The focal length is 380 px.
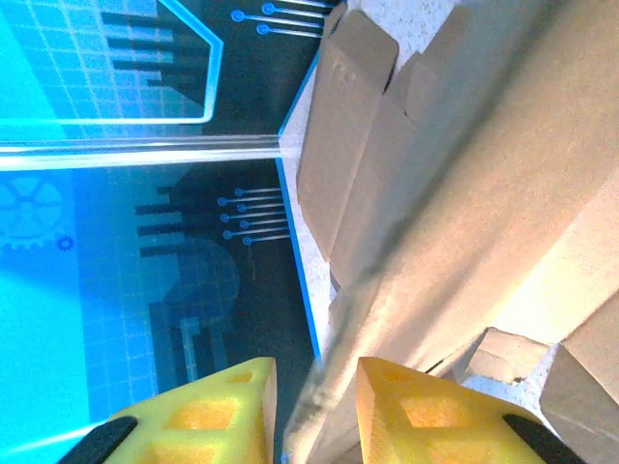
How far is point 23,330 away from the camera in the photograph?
0.633 metres

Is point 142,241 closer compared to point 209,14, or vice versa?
point 209,14

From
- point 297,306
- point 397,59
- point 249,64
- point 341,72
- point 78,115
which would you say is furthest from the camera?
point 297,306

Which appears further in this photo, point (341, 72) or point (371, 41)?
point (341, 72)

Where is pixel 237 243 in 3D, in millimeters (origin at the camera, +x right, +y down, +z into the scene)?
(-153, 15, 791)

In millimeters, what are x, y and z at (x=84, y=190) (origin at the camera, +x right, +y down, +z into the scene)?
(-436, -87, 723)

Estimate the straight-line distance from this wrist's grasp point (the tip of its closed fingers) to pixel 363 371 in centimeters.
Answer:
1.6

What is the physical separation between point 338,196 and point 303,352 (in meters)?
0.383

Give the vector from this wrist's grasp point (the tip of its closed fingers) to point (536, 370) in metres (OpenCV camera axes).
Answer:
(0.168, 0.067, 0.189)

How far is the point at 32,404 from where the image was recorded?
0.611m

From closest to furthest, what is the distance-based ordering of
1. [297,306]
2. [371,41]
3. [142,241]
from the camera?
[371,41]
[142,241]
[297,306]

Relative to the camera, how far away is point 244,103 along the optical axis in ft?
2.329

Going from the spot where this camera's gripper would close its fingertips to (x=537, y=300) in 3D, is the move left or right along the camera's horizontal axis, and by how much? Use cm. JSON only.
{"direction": "right", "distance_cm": 15.2}

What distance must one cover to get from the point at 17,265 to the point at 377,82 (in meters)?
0.672

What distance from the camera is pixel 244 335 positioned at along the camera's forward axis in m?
0.745

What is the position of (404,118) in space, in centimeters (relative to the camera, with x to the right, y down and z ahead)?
(9.2, -11.5, 37.1)

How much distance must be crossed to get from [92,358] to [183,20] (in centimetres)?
56.5

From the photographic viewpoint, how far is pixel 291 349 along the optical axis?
0.768m

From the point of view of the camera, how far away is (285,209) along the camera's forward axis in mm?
846

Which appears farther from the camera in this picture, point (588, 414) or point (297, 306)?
point (297, 306)

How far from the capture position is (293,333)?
0.778 m

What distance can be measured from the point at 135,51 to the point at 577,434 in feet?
2.150

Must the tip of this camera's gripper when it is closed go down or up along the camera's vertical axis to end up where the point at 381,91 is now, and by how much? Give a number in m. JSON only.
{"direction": "up", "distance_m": 0.189}

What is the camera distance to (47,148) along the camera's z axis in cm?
69.8

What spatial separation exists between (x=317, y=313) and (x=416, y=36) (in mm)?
488

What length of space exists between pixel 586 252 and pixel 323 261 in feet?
1.479

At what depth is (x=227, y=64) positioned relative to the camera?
601mm
